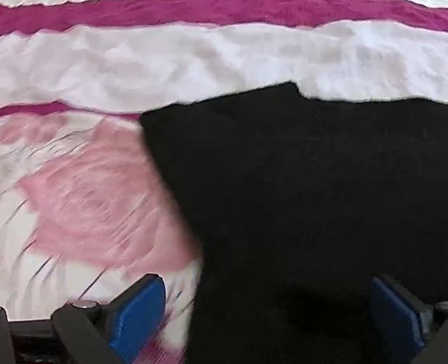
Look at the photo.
From the camera's point of view, which is nearer: the garment at pixel [415, 188] or the spot at [212, 274]? spot at [212, 274]
What's the z-distance of the spot at [31, 267] from the camera, in cm? Number only. 18.6
Between the spot at [40, 165] and the spot at [47, 317], what's closest to the camera? spot at [47, 317]
How far does the spot at [165, 103] lie from the point of view of this shot, in cm? Number only. 31.7
Who's closer to the camera, the spot at [303, 177] or the spot at [92, 293]? spot at [92, 293]
